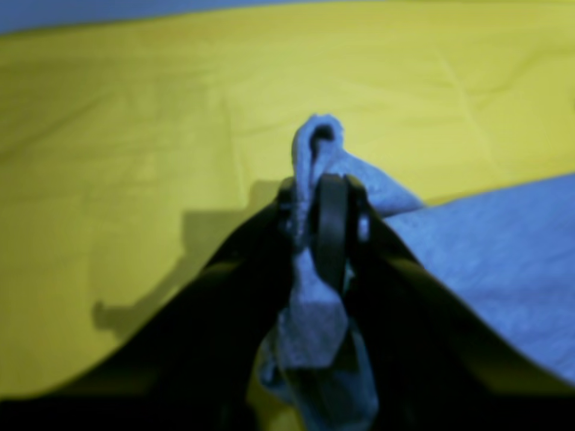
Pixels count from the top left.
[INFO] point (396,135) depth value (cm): 27
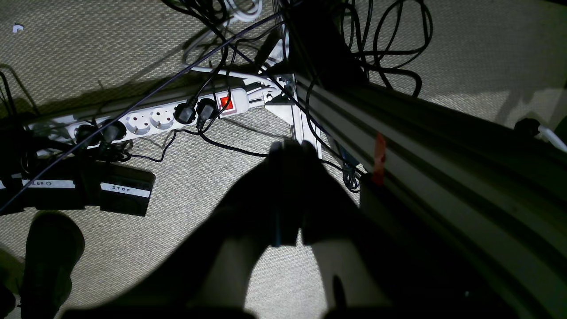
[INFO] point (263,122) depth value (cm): 52
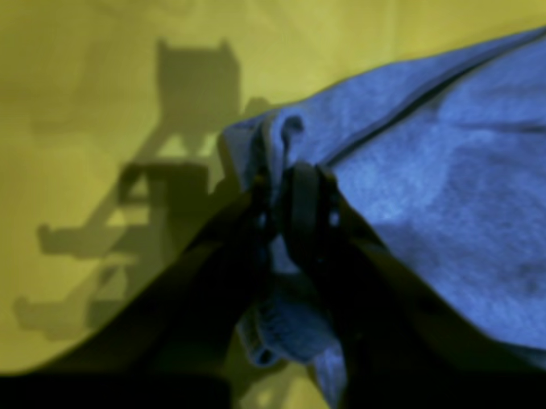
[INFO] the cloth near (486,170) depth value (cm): 15
